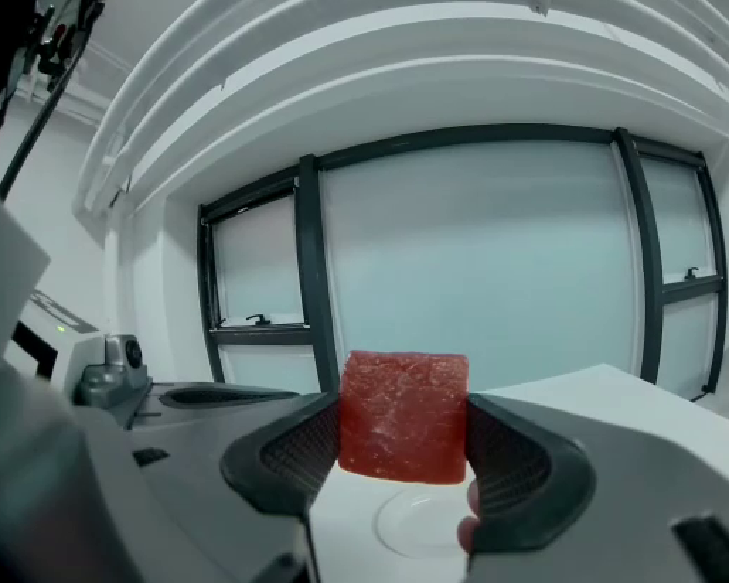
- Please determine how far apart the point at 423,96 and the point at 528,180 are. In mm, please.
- about 592 millimeters
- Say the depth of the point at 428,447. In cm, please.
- about 9.3 centimeters
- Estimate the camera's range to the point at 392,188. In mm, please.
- about 960 millimeters
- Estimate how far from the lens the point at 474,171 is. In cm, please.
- about 82.8 centimeters
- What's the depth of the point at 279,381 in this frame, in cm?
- about 121.4 centimeters
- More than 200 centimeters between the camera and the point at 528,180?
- nope
